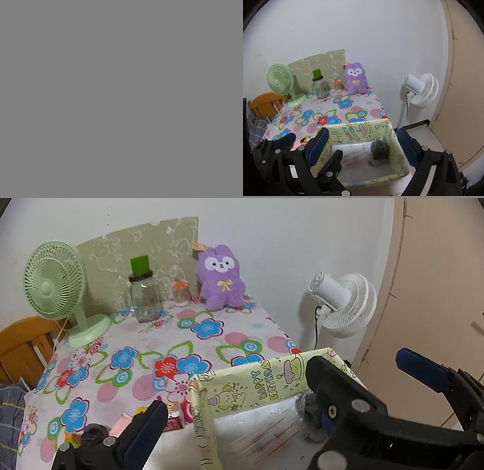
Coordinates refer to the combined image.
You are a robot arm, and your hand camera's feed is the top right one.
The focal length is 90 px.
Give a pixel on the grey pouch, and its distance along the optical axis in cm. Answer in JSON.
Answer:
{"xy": [379, 148], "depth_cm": 20.0}

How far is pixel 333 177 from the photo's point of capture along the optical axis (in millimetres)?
62

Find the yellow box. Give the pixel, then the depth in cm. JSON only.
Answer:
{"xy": [357, 133], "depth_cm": 24.2}

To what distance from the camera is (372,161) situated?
0.710 ft

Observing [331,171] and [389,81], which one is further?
[389,81]

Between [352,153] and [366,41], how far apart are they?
2.105 ft

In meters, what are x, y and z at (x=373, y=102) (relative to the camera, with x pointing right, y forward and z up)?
(0.053, 0.478, 0.002)

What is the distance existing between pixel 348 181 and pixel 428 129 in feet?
4.547

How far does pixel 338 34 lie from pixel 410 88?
62.5 cm

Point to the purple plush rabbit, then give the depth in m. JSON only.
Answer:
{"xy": [355, 82], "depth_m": 0.543}

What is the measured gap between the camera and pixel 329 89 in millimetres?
664

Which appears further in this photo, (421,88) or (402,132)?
(421,88)

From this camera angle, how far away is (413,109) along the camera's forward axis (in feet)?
3.157

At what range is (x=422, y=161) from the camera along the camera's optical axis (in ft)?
0.165

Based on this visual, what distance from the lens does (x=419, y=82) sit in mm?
554

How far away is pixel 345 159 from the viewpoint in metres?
0.224

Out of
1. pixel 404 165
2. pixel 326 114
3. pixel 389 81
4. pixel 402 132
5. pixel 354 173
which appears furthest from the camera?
pixel 389 81

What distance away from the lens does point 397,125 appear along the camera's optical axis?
1031 millimetres

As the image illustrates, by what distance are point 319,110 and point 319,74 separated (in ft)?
0.709

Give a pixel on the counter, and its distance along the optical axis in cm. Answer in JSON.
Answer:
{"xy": [348, 111], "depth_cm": 43.0}

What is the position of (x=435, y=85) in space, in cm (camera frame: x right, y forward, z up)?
(48.1, 46.4, 11.7)
